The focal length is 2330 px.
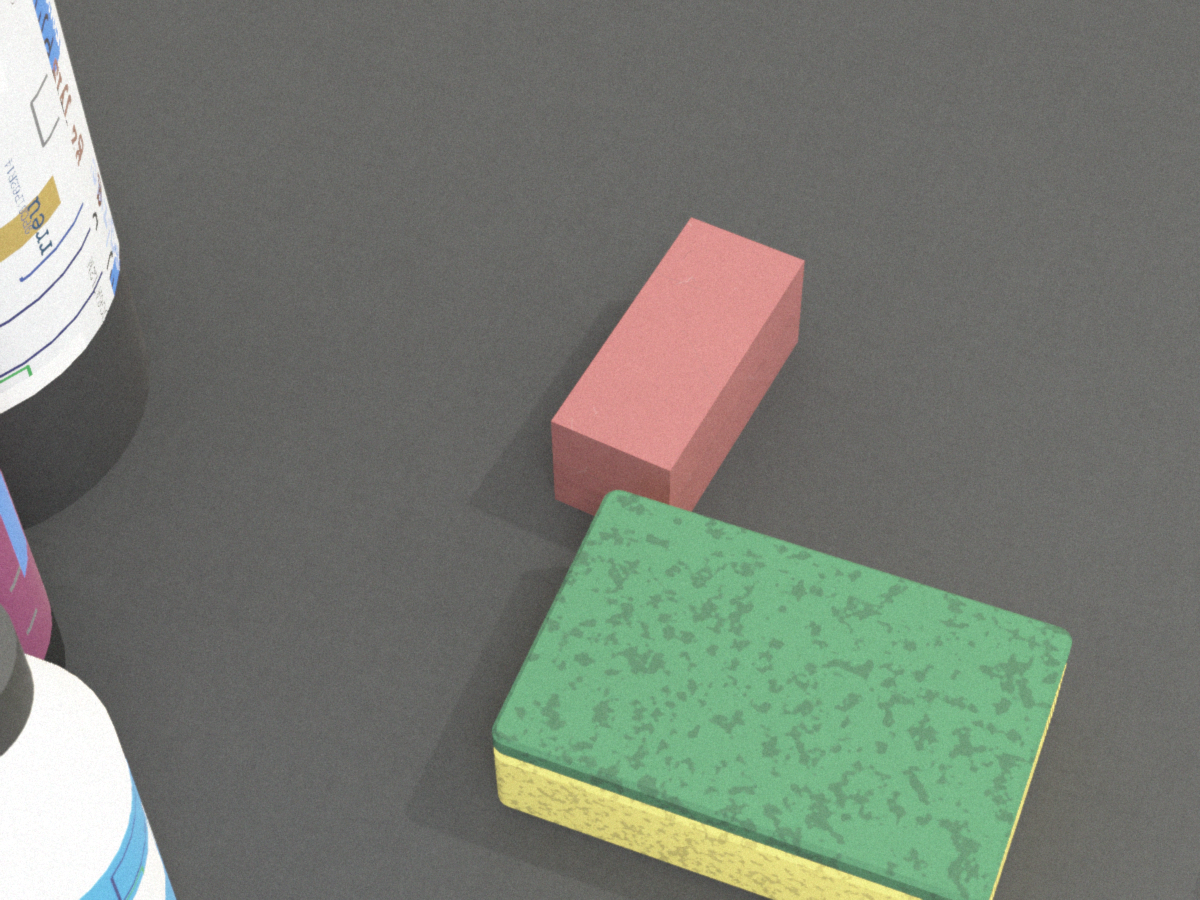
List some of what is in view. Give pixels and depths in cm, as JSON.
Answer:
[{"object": "sponge", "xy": [777, 713], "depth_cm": 45.3}]

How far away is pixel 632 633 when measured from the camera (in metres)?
0.464

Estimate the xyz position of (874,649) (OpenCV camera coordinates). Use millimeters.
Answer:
(54, 40, 461)

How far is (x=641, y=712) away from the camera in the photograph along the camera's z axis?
453mm

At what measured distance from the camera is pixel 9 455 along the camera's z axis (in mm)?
496

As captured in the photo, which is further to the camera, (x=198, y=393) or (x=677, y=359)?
(x=198, y=393)

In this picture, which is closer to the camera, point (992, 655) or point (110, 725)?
point (110, 725)

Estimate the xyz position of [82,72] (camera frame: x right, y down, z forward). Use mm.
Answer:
(-134, -98, 603)

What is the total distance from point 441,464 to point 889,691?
12.4 centimetres

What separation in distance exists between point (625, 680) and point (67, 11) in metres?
0.270

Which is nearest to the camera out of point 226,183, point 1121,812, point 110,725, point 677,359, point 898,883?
point 110,725

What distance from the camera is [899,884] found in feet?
1.421

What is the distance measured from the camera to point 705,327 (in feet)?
1.677

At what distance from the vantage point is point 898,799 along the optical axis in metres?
0.441

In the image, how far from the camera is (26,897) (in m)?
0.373

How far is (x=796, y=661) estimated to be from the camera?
460mm

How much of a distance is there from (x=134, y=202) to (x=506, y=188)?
92mm

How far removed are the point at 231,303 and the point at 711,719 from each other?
17.4cm
